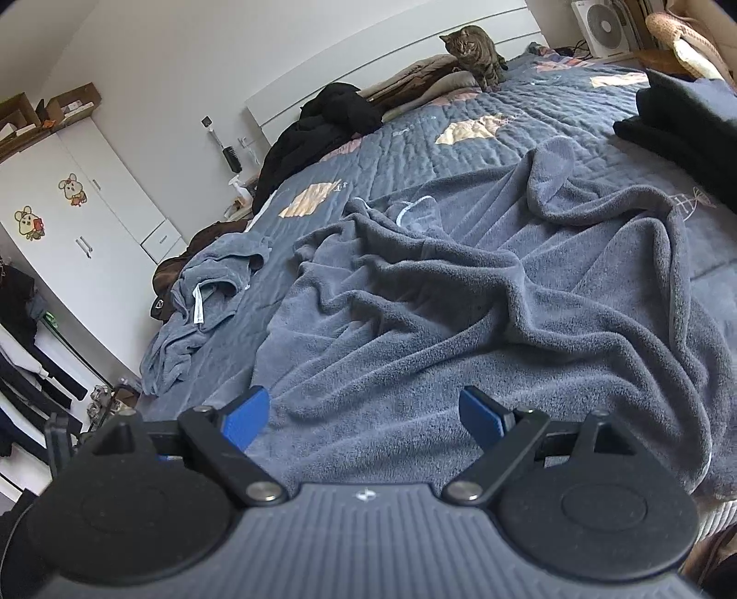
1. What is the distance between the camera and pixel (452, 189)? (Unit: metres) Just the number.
0.564
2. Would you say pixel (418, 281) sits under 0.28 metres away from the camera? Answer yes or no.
No
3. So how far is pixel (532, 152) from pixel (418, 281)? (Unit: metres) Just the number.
0.300
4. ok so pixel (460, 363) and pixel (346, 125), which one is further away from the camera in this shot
pixel (346, 125)
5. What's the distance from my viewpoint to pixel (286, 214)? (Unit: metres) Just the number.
1.017
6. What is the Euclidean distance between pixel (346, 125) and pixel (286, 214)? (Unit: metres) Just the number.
0.658
